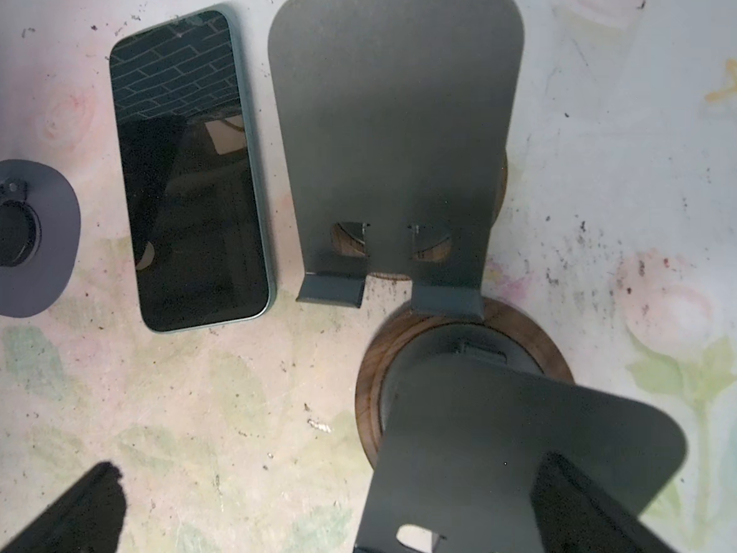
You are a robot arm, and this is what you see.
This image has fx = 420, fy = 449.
### how far left or right do the fingers have to go to be in line with the dark phone at 184,132
Measure in centimetres. A rough figure will do.
left by 7 cm

### What is the up/down distance the TCP must travel in the tool frame to align with the dark phone at 184,132? Measure in centimetres. A rough figure will do.
up by 4 cm

### How far in front of the tool tip does the dark phone at 184,132 sit along the tool axis, ignoring sideways offset? Measure in centimetres. A rough figure will do.
15 cm

